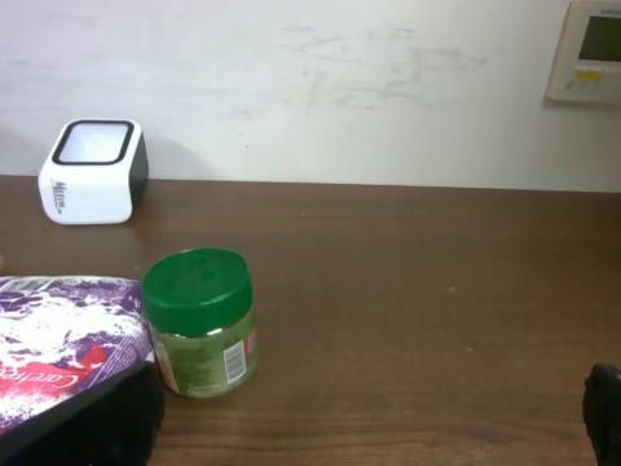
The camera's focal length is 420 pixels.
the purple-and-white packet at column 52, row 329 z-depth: 24.9cm
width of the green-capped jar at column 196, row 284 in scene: 6.3cm
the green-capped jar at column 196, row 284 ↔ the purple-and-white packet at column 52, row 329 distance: 8.6cm
